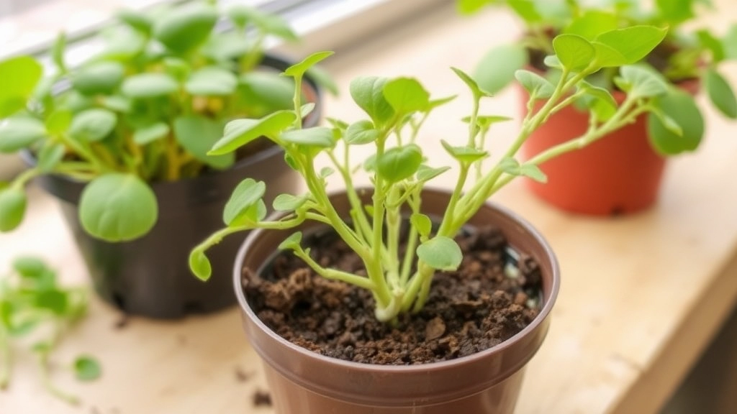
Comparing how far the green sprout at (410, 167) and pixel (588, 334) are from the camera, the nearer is the green sprout at (410, 167).
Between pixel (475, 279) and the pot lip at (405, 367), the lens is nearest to the pot lip at (405, 367).
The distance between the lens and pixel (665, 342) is 47.0 cm.
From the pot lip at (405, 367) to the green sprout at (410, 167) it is 6.0 cm.
